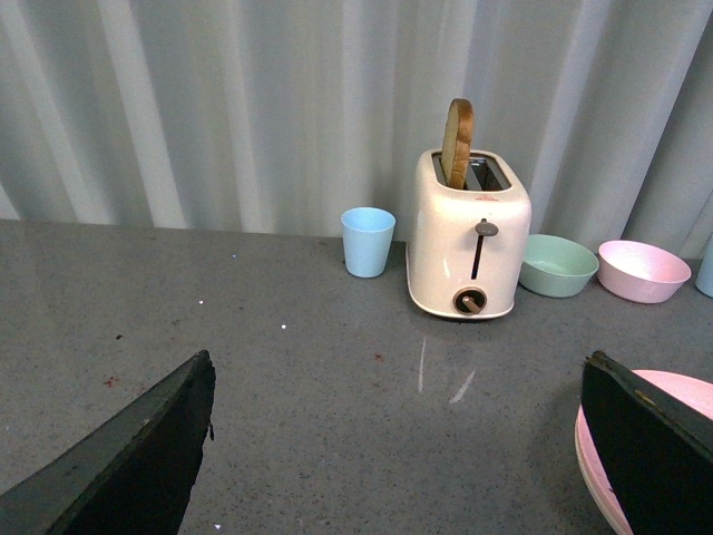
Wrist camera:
Q1. Does the camera see pixel <495, 139> from a shorter distance than pixel <448, 243>?
A1. Nope

Q2. Need the closer of the pink plate at <689, 391> and pixel <506, 484> to the camera.
A2. Pixel <506, 484>

Q3. I want to know how far pixel <491, 411> is from the camera.
A3. 17.6 in

